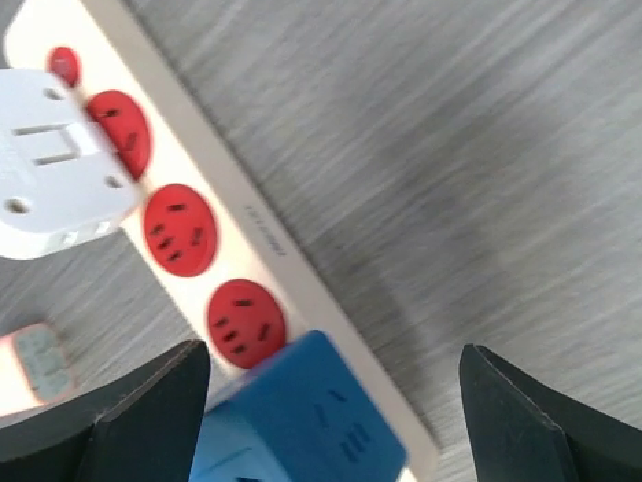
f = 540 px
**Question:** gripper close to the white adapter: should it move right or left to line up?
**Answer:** left

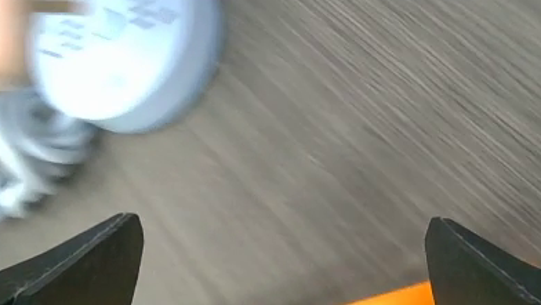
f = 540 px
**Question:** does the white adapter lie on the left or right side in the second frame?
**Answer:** left

